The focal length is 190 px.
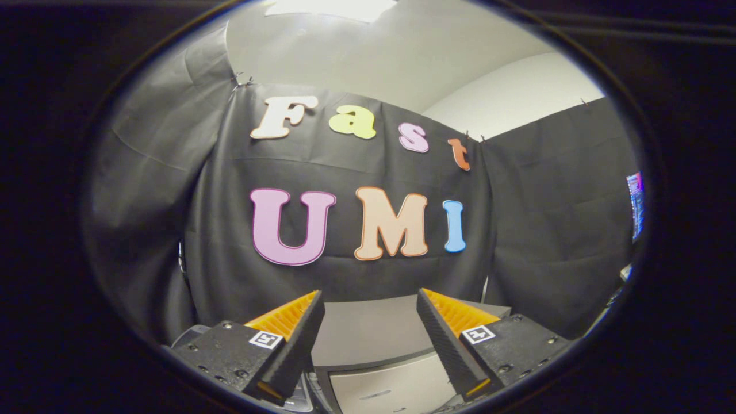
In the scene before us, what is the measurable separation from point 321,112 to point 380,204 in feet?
1.805

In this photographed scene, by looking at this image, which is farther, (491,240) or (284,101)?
(491,240)

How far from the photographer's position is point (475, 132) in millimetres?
1480

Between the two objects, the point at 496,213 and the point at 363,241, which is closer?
the point at 363,241

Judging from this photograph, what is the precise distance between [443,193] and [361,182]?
1.386ft

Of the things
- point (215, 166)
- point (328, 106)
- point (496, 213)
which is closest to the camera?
point (215, 166)

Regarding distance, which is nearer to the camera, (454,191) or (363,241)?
(363,241)

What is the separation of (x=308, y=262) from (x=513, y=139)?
1.588 metres

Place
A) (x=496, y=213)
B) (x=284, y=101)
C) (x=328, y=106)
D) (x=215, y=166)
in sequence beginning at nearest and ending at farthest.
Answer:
(x=215, y=166), (x=284, y=101), (x=328, y=106), (x=496, y=213)

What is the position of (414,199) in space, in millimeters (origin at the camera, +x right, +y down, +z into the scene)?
(178, -72, 782)

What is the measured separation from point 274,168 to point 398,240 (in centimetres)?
56.0

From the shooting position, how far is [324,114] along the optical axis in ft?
2.359

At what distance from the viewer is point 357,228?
0.664m

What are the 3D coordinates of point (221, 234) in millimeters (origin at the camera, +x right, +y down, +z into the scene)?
(-539, 80, 509)

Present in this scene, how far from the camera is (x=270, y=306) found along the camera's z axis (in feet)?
1.709

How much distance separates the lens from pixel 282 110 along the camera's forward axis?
0.630m

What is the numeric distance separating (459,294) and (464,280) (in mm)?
86

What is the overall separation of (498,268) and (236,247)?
4.489 ft

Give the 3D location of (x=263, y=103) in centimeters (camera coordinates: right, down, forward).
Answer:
(-50.2, -58.5, 60.8)

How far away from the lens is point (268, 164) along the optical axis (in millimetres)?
593

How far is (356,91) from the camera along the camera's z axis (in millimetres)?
1718

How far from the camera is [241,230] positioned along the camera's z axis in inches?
21.44

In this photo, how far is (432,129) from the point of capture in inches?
38.63
